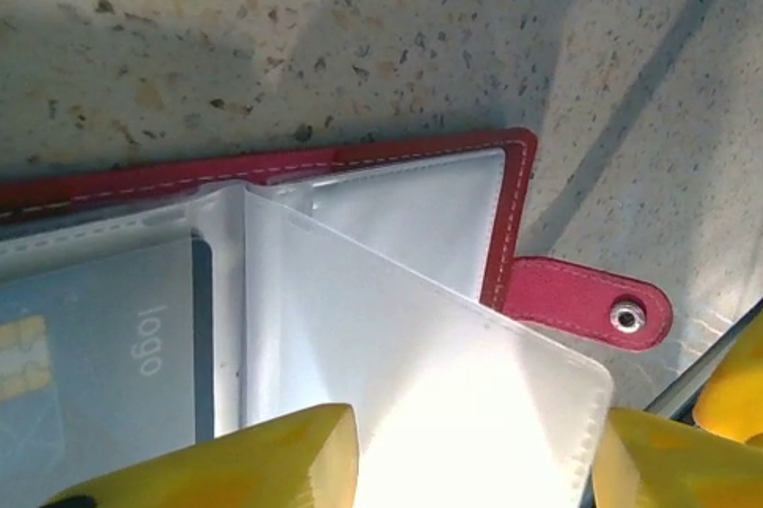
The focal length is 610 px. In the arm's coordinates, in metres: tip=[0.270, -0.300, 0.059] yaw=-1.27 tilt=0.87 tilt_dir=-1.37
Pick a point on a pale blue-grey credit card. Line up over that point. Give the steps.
Pale blue-grey credit card: pixel (81, 365)
Spot straight below the gripper: (473, 437)
Gap right in the image ≈ -0.037 m
Gap up in the image ≈ 0.016 m
Image right, in the arm's axes = (cos(yaw), sin(yaw)) = (cos(-1.27), sin(-1.27)) = (0.296, -0.955)
Image up, in the arm's axes = (-sin(yaw), cos(yaw)) = (0.955, 0.296)
Move = gap right · image right + gap up · image up = -0.037 · (0.296, -0.955) + 0.016 · (0.955, 0.296) = (0.004, 0.040) m
Target = tip + move = (0.270, -0.300) + (0.004, 0.040) = (0.274, -0.260) m
Length of the move = √(0.004² + 0.040²) = 0.040 m
Lined up to begin with (within 0.02 m)? 0.040 ≥ 0.02, so no
